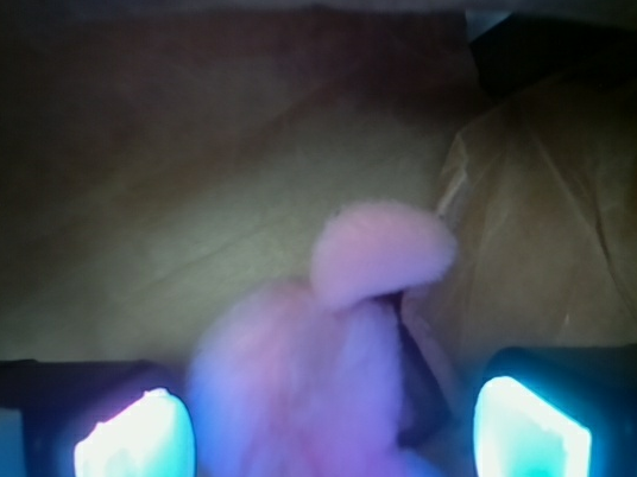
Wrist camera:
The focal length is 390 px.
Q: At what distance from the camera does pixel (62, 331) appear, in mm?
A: approximately 87mm
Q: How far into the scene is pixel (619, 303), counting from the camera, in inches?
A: approximately 3.6in
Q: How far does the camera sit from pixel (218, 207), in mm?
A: approximately 91mm
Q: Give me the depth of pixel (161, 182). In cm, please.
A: approximately 8.7cm
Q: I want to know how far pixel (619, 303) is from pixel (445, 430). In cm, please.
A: approximately 5.2cm
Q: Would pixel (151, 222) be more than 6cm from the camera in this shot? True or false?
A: true
